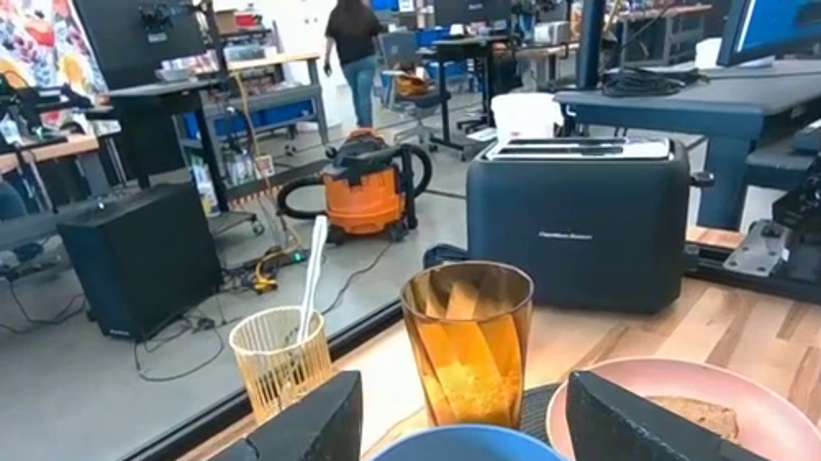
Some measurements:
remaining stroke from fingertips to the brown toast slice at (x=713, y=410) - 292 mm
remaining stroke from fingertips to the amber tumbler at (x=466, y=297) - 283 mm
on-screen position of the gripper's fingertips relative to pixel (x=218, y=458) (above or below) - above
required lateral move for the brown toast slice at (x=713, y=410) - right
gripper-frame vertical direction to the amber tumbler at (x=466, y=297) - down
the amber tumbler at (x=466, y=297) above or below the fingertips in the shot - above
